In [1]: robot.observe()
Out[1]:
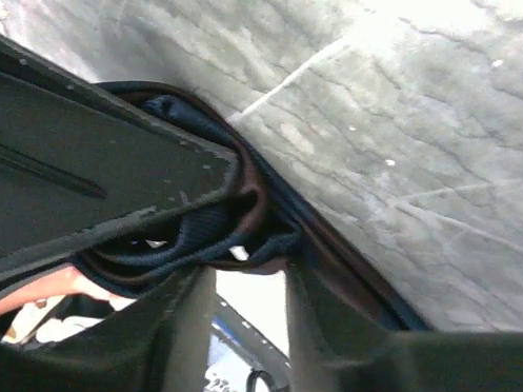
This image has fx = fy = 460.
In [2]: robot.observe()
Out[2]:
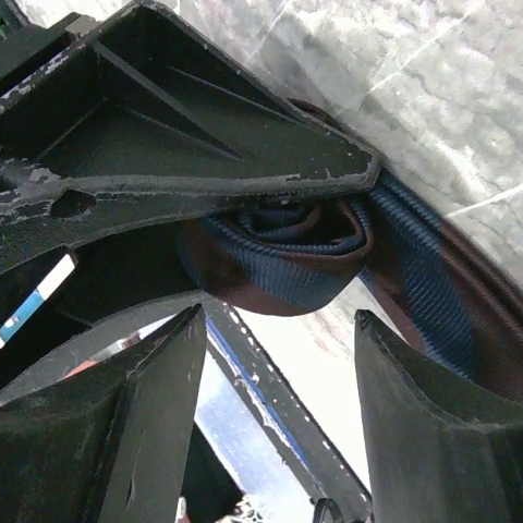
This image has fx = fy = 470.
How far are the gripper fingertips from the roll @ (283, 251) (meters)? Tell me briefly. Measured from the fingertips, the roll @ (283, 251) is 0.030 m away.
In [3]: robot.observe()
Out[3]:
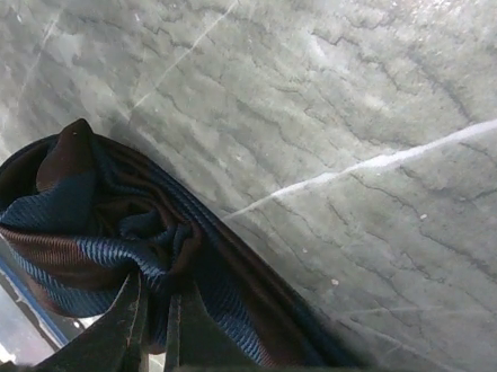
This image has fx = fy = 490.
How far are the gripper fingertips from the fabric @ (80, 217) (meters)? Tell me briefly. The gap from the gripper tips to the fabric @ (80, 217) is around 0.032 m.
